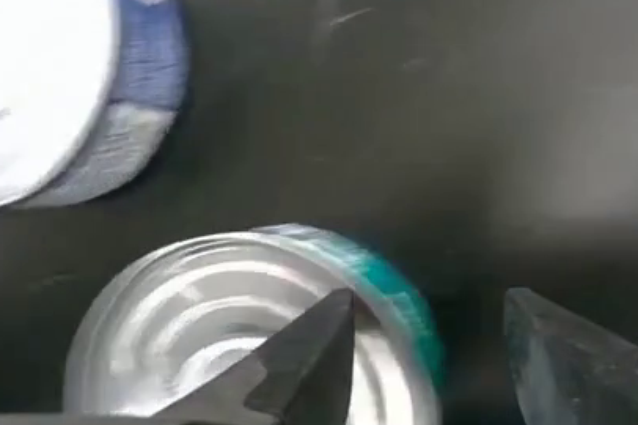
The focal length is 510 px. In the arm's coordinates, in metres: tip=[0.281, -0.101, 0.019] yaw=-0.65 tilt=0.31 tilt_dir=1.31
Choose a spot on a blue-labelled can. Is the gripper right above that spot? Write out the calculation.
Blue-labelled can: at (5, 74)
Spot straight below the gripper: (435, 284)
Offset right in the image ≈ -0.102 m
Offset up in the image ≈ 0.053 m
Image right, in the arm's axes = (cos(yaw), sin(yaw)) = (cos(-0.65), sin(-0.65)) = (0.796, -0.605)
Image up, in the arm's axes = (-sin(yaw), cos(yaw)) = (0.605, 0.796)
Move = offset right · image right + offset up · image up = -0.102 · (0.796, -0.605) + 0.053 · (0.605, 0.796) = (-0.049, 0.104) m
Goal = tip + move = (0.281, -0.101) + (-0.049, 0.104) = (0.232, 0.003) m
Length of the move = √((-0.049)² + 0.104²) = 0.115 m
Lined up (within 0.02 m)? 0.115 ≥ 0.02, so no
